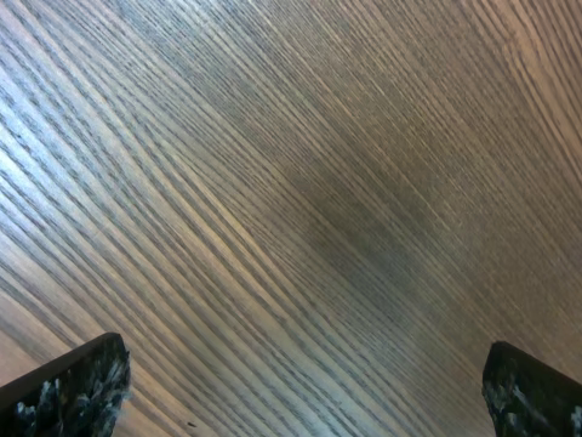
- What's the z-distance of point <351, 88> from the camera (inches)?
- About 5.9 in
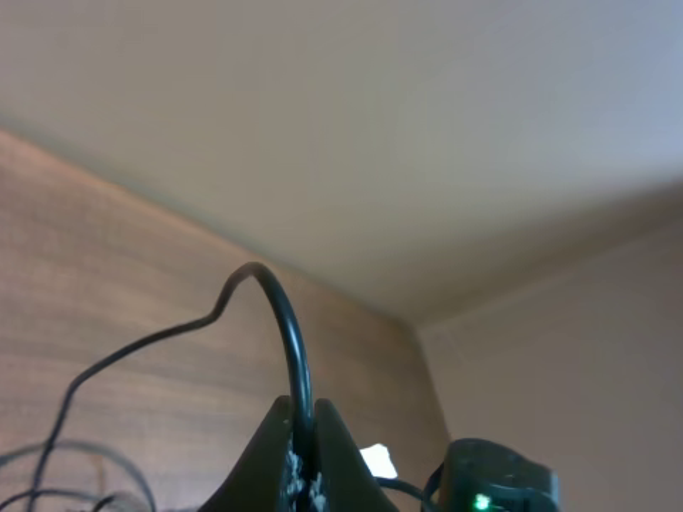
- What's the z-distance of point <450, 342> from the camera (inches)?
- About 43.1 in
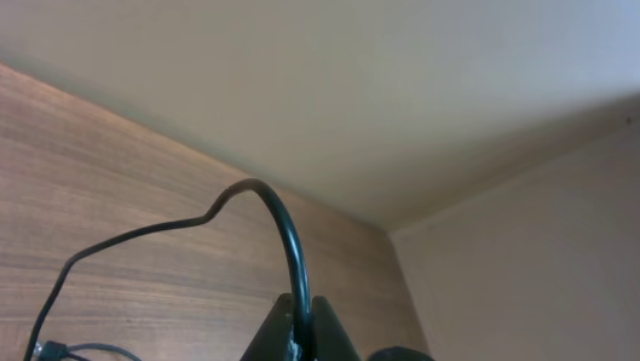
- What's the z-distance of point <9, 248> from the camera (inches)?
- About 13.7 in
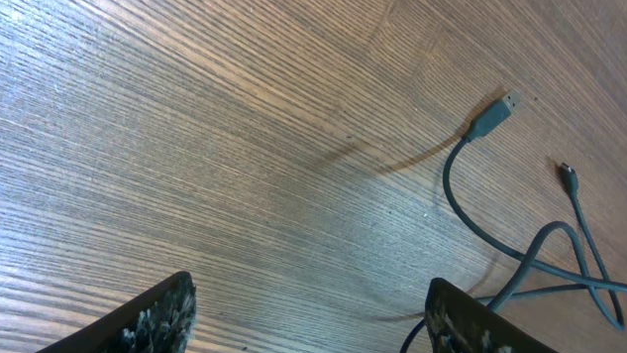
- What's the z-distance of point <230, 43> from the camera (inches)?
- About 6.3 in
